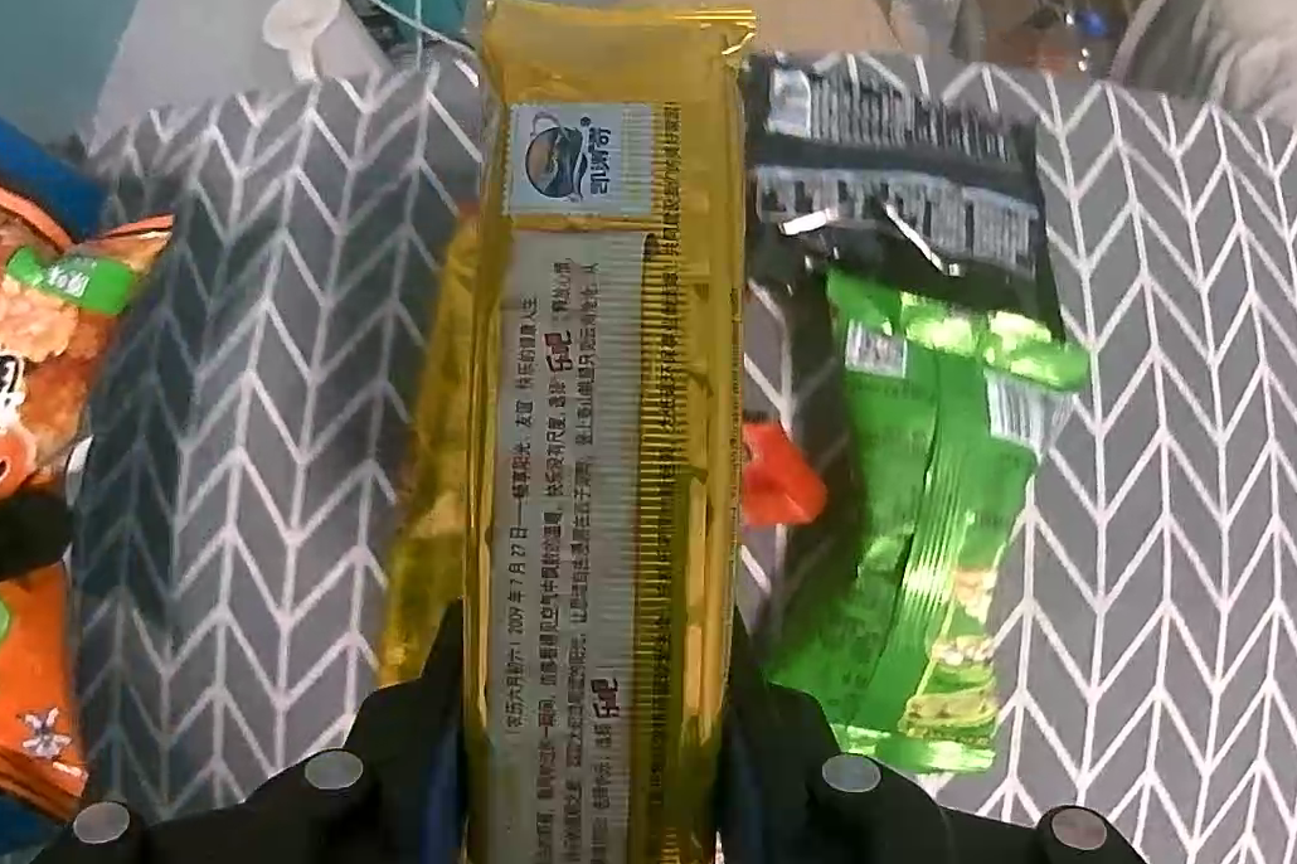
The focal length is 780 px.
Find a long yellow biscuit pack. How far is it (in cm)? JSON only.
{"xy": [597, 501], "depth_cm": 9.2}
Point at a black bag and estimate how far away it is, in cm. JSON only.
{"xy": [899, 174], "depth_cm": 21.0}
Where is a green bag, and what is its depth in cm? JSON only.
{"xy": [937, 527], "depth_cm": 17.2}
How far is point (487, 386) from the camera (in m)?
0.09
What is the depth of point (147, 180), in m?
0.30
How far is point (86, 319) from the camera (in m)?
0.15
